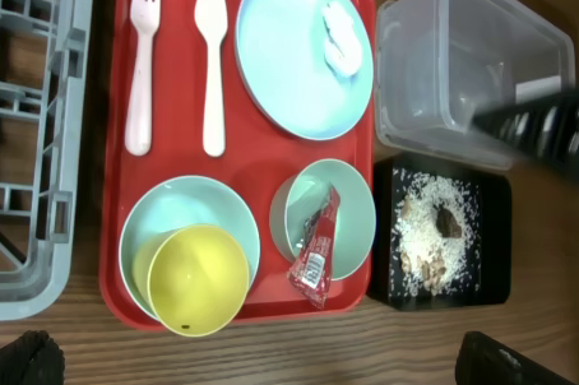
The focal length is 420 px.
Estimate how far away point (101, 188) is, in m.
0.34
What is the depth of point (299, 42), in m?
0.45
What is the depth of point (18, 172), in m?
0.30
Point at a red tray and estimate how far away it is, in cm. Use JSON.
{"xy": [265, 156], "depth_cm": 42.1}
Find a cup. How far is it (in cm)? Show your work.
Position in the image: (191, 270)
Endpoints: (150, 308), (239, 246)
Apparent size = √((239 − 150)² + (308 − 246)²) = 108 px
Physical size ≈ 7.4 cm
Depth = focal length × physical size ÷ apparent size = 420 × 7.4 ÷ 108 = 28.8 cm
